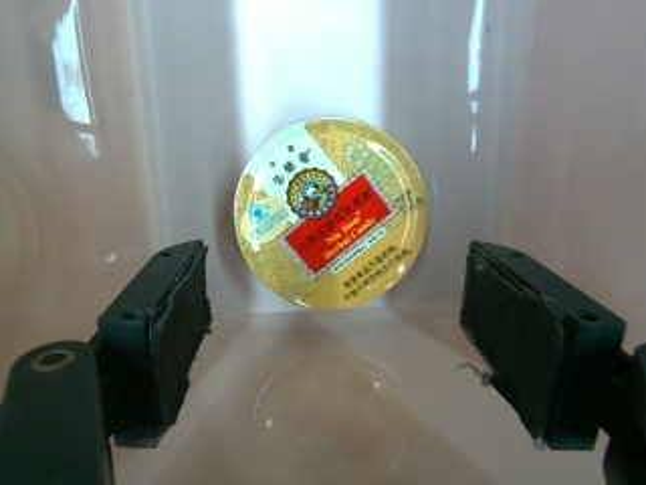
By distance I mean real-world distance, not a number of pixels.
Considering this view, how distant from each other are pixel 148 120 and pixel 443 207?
0.125 meters

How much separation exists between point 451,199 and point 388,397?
0.317 ft

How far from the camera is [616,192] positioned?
0.639ft

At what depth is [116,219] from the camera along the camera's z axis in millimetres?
175

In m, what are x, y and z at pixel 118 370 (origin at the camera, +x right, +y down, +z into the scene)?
(-0.034, 0.021, 0.070)

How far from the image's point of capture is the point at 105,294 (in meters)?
0.182

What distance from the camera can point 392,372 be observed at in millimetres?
206

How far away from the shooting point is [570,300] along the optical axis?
72 millimetres

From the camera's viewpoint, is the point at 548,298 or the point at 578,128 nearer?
the point at 548,298

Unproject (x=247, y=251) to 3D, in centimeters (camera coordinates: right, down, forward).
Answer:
(-2.7, 0.3, 15.6)

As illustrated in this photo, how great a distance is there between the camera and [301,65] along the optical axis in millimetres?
169

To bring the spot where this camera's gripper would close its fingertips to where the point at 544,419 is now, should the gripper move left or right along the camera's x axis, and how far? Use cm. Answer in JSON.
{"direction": "right", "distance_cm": 3.3}

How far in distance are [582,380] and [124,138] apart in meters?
0.166

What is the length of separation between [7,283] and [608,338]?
0.681ft

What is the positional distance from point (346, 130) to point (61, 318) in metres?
0.145

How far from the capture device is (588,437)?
0.229ft

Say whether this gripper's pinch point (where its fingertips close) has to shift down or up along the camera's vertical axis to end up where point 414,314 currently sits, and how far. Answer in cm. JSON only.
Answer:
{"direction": "down", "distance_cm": 2.4}

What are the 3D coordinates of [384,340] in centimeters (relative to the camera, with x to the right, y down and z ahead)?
(2.8, 4.5, 20.2)

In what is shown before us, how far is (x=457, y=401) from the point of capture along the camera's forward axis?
21.3 centimetres

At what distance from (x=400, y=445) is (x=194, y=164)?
0.164m

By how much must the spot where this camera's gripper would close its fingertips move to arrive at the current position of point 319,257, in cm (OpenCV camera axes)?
(-0.3, -0.3, 4.7)

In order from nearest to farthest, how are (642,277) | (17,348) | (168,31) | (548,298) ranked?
(548,298) < (168,31) < (17,348) < (642,277)

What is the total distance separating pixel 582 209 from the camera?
195 mm

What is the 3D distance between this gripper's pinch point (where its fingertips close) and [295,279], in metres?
0.049

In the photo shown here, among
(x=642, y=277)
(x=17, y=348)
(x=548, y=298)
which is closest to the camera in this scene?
(x=548, y=298)

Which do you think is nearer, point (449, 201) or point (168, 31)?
point (168, 31)

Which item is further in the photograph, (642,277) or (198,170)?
(642,277)
